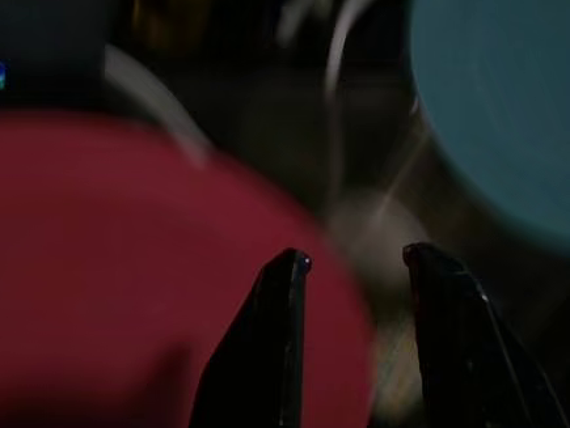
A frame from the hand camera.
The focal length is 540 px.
(1) Estimate the true distance between the spot at (x=516, y=384) and the spot at (x=501, y=118). Use centimetres.
Solution: 22.4
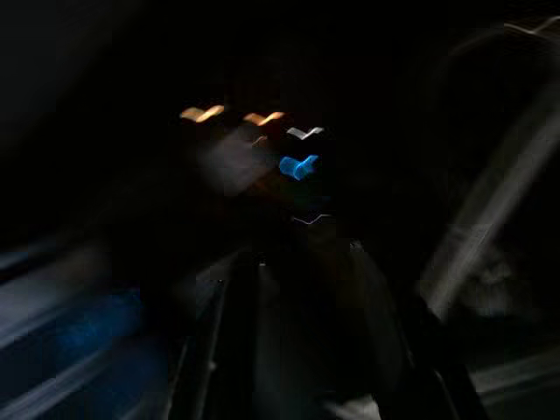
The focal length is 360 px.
(2) Estimate the true distance between the spot at (x=197, y=396) and the spot at (x=185, y=366). Use centimetres.
Solution: 0.8
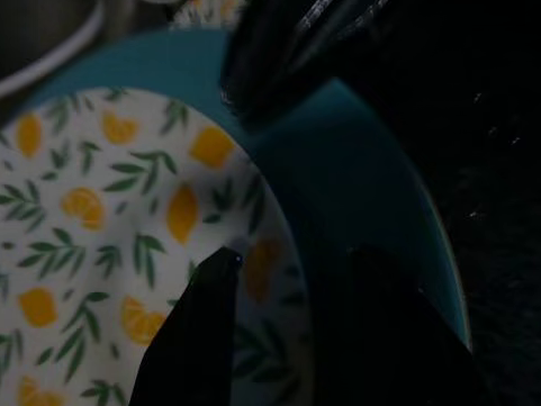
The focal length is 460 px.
(3) Estimate the true distance between the spot at (x=65, y=189) and the spot at (x=448, y=189). Use centimetres.
Solution: 13.1
